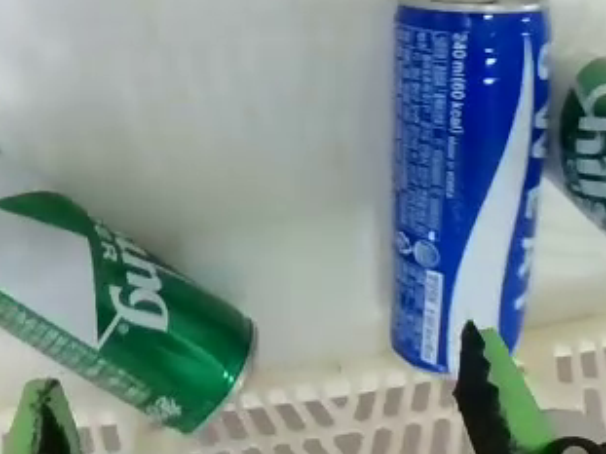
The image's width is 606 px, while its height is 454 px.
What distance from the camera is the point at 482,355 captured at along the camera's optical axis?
13.9 centimetres

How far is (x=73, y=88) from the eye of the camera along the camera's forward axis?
0.24 metres

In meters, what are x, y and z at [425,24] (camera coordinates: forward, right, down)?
(0.198, 0.036, -0.059)

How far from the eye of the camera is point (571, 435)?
0.360 ft

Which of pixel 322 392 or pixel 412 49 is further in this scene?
pixel 322 392

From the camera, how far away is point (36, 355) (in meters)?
0.29

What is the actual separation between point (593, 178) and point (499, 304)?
0.05 metres

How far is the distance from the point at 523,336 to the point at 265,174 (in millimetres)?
136

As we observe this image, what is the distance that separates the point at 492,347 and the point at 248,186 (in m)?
0.14

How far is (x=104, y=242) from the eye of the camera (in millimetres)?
234

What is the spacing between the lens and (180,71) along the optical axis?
0.24m

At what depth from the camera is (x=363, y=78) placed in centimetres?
24.8

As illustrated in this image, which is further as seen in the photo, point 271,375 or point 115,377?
point 271,375

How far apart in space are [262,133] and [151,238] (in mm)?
61

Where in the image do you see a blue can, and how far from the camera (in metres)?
[466, 176], 0.211 metres

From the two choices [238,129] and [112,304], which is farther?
[238,129]

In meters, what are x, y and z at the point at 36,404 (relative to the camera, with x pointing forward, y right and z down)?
(0.126, -0.051, 0.035)

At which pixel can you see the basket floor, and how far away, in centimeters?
[254, 53], 24.2 centimeters

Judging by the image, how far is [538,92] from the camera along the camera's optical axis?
0.21 m
